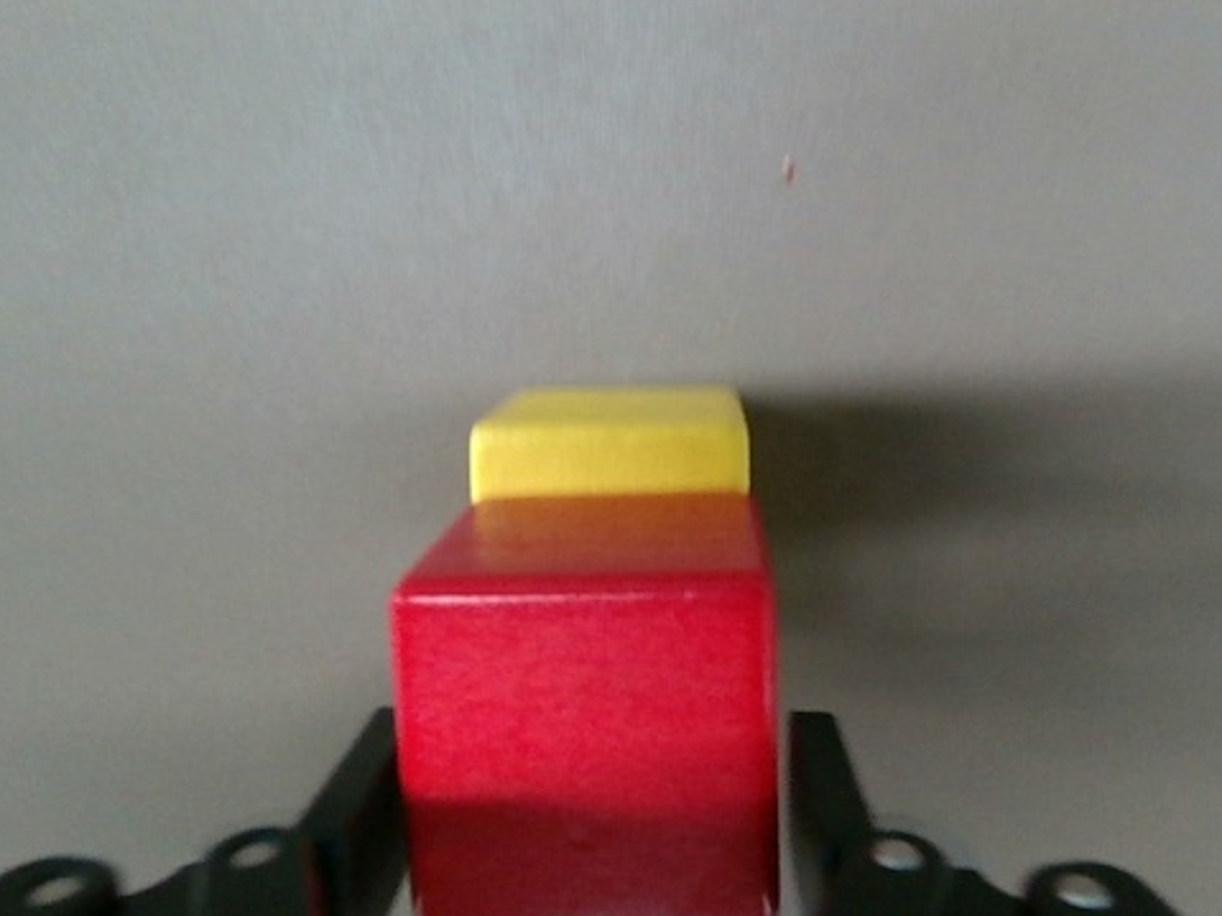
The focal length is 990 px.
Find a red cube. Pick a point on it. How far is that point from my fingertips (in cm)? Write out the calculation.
Where the fingertips would meet: pixel (604, 760), depth ≈ 16.4 cm
Red cube: pixel (582, 641), depth ≈ 12.8 cm
Forward = object depth − fingertip depth = 12.8 − 16.4 = -3.6 cm
Right of the fingertips ≈ 0.0 cm
Down from the fingertips ≈ -2.9 cm
Total distance = √(forward² + right² + down²) = √((-3.6)² + 0.0² + (-2.9)²) = 4.6 cm
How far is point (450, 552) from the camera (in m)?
0.140
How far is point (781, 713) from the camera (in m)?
0.224
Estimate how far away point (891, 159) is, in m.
0.207
